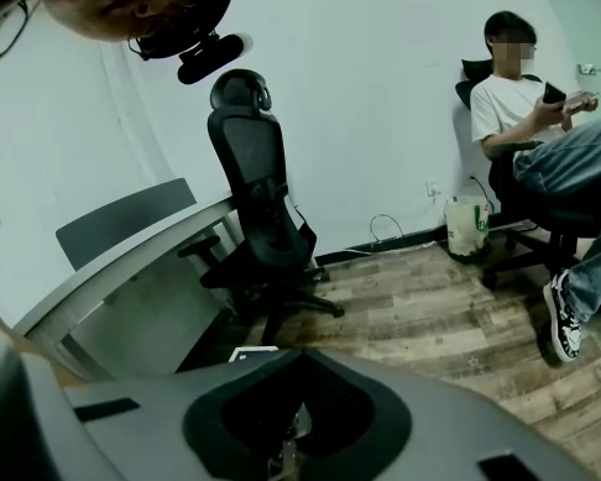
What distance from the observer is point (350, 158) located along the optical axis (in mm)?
1041

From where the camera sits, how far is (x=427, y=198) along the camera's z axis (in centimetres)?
102.5

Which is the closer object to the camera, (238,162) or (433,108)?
(238,162)

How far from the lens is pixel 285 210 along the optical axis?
788 mm

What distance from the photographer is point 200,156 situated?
1.13m

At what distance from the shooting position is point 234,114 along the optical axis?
1.771 ft

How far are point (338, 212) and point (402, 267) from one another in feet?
1.75

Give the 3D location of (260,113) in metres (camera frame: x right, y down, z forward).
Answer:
(-0.150, -0.477, 0.633)

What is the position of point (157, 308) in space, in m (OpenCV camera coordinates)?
(-0.794, 0.358, 0.853)

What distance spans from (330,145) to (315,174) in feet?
0.64

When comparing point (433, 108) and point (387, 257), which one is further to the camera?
point (387, 257)

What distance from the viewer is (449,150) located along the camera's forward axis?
0.87 m

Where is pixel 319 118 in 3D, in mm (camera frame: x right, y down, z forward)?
(103, -697, 975)

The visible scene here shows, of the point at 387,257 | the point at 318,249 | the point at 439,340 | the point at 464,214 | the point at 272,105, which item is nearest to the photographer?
the point at 439,340

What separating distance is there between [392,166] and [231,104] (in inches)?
34.78

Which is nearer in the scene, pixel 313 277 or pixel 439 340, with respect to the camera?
pixel 439 340

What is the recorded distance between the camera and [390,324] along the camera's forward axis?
0.73 meters

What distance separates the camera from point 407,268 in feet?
3.31

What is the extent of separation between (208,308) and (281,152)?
106.8 cm

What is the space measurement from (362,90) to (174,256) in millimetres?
1443

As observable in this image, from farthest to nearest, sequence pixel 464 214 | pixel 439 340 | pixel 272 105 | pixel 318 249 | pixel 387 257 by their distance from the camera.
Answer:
pixel 318 249 → pixel 387 257 → pixel 272 105 → pixel 464 214 → pixel 439 340

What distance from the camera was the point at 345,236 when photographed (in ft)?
4.18

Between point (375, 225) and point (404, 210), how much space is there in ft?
0.70
